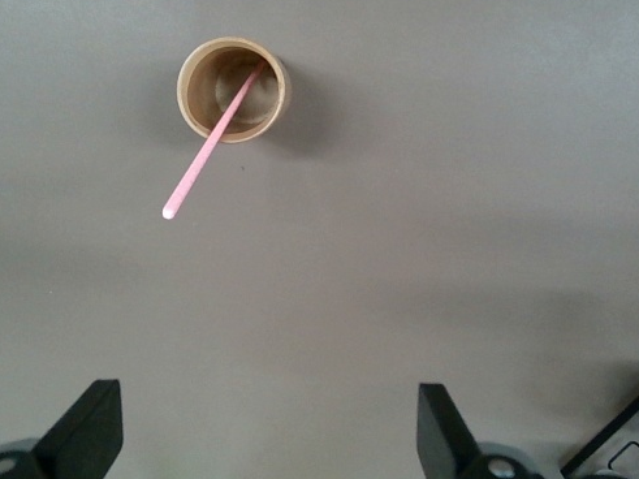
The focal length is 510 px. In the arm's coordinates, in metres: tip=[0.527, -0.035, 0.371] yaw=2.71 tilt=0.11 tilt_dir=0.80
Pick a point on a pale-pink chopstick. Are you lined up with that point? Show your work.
Pale-pink chopstick: pixel (193, 171)
Spot straight below the gripper: (306, 192)
Error right in the picture ≈ -0.072 m
Error up in the picture ≈ 0.047 m
Picture right, in the arm's axes = (cos(yaw), sin(yaw)) = (cos(2.71), sin(2.71)) = (-0.908, 0.418)
Picture up, in the arm's axes = (-sin(yaw), cos(yaw)) = (-0.418, -0.908)
Move = error right * picture right + error up * picture up = -0.072 * (-0.908, 0.418) + 0.047 * (-0.418, -0.908) = (0.046, -0.073) m
New position = tip + move = (0.527, -0.035) + (0.046, -0.073) = (0.573, -0.108) m
Distance to move = sqrt(0.046^2 + (-0.073)^2) = 0.086 m
Lined up (within 0.02 m)? 0.086 >= 0.02, so no
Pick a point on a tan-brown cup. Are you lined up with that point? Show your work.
Tan-brown cup: pixel (210, 63)
Spot straight below the gripper: (306, 192)
Error right in the picture ≈ -0.076 m
Error up in the picture ≈ 0.126 m
Picture right, in the arm's axes = (cos(yaw), sin(yaw)) = (cos(2.71), sin(2.71)) = (-0.908, 0.418)
Picture up, in the arm's axes = (-sin(yaw), cos(yaw)) = (-0.418, -0.908)
Move = error right * picture right + error up * picture up = -0.076 * (-0.908, 0.418) + 0.126 * (-0.418, -0.908) = (0.016, -0.146) m
New position = tip + move = (0.527, -0.035) + (0.016, -0.146) = (0.543, -0.181) m
Distance to move = sqrt(0.016^2 + (-0.146)^2) = 0.147 m
Lined up (within 0.02 m)? 0.147 >= 0.02, so no
